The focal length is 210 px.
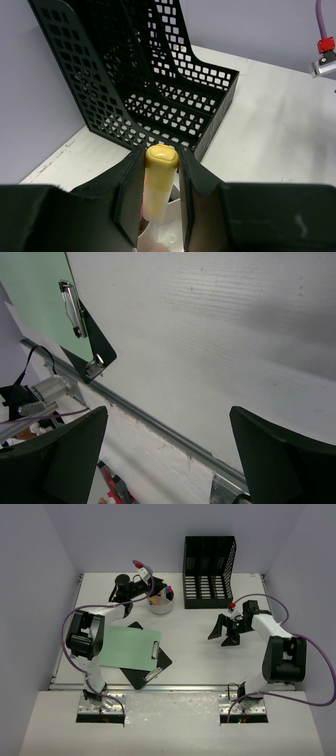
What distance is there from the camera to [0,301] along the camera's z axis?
2.146 ft

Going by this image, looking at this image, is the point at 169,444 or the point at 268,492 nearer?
the point at 268,492

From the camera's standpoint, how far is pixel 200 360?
0.741 feet

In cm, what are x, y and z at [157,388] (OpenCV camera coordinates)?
(-1.9, 1.3, 31.2)

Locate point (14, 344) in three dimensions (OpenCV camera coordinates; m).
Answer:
(-0.559, -0.127, 0.732)

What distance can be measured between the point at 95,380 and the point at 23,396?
210 mm

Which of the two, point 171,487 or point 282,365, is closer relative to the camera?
point 282,365

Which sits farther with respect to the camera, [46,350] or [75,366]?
[46,350]

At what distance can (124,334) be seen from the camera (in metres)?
0.29

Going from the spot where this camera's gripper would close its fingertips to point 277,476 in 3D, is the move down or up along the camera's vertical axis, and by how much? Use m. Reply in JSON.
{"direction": "down", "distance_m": 0.017}

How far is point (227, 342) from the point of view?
7.55 inches

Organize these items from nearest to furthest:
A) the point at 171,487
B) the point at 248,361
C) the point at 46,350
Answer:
the point at 248,361 → the point at 171,487 → the point at 46,350

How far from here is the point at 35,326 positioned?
1.721 feet

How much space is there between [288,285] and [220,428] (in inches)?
7.05

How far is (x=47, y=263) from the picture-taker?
0.32m

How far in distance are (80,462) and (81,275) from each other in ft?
0.91

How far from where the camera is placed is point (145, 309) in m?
0.24

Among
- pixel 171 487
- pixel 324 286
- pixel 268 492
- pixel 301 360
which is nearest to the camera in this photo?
pixel 268 492

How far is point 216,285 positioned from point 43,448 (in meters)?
0.16

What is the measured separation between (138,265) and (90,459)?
191 mm

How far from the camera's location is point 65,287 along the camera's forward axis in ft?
1.04

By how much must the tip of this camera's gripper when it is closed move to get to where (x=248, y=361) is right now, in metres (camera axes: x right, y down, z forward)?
(0.073, -0.040, 0.039)

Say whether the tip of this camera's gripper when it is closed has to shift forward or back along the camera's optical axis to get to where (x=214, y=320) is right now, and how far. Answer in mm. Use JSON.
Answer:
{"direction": "forward", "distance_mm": 40}

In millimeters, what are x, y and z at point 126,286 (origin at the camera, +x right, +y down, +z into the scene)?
(-51, -108, 241)

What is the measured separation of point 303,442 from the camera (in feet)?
0.26

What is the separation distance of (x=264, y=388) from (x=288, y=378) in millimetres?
25

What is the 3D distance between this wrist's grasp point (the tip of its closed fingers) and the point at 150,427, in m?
0.26
